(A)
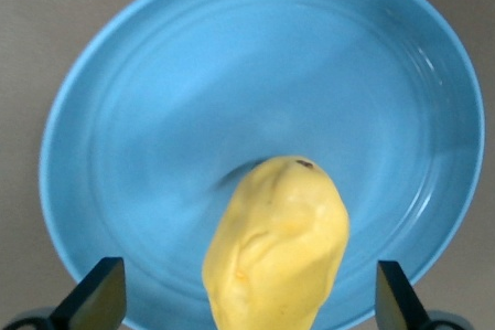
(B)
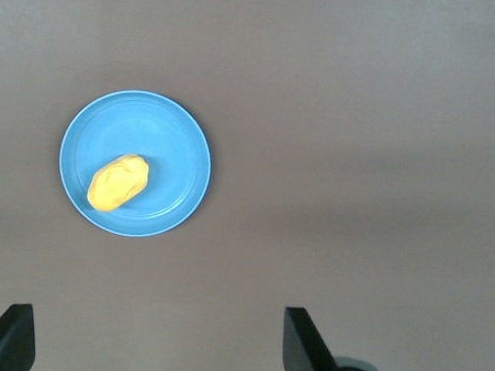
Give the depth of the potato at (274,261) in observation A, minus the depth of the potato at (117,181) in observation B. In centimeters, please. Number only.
-36.1

